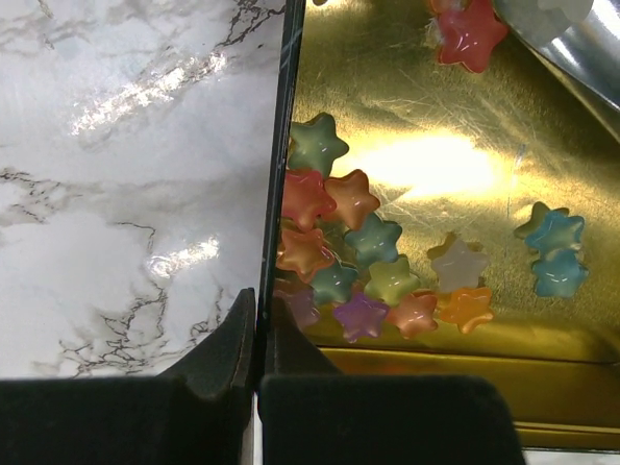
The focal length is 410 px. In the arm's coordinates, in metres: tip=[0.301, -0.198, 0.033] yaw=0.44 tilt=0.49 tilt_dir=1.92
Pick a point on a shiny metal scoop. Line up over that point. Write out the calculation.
Shiny metal scoop: pixel (572, 35)
Where the gripper would land: (271, 286)
Error right in the image ≈ 0.092 m
Error up in the image ≈ 0.088 m
Image right, in the arm's axes = (cos(yaw), sin(yaw)) = (cos(0.44), sin(0.44)) = (0.905, 0.426)
Image up, in the arm's axes = (-sin(yaw), cos(yaw)) = (-0.426, 0.905)
Move = error right * image right + error up * image up = 0.092 * (0.905, 0.426) + 0.088 * (-0.426, 0.905) = (0.046, 0.119) m
New position = tip + move = (0.301, -0.198) + (0.046, 0.119) = (0.347, -0.079) m
Distance to move = sqrt(0.046^2 + 0.119^2) = 0.128 m
Already lined up (within 0.02 m)? 0.128 >= 0.02, so no
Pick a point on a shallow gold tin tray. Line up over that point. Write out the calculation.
Shallow gold tin tray: pixel (459, 148)
Where the gripper would land: (271, 286)
Error right in the image ≈ 0.066 m
Error up in the image ≈ 0.054 m
Image right, in the arm's axes = (cos(yaw), sin(yaw)) = (cos(0.44), sin(0.44)) = (0.905, 0.426)
Image up, in the arm's axes = (-sin(yaw), cos(yaw)) = (-0.426, 0.905)
Move = error right * image right + error up * image up = 0.066 * (0.905, 0.426) + 0.054 * (-0.426, 0.905) = (0.037, 0.077) m
New position = tip + move = (0.301, -0.198) + (0.037, 0.077) = (0.338, -0.121) m
Distance to move = sqrt(0.037^2 + 0.077^2) = 0.085 m
Already lined up (within 0.02 m)? 0.085 >= 0.02, so no
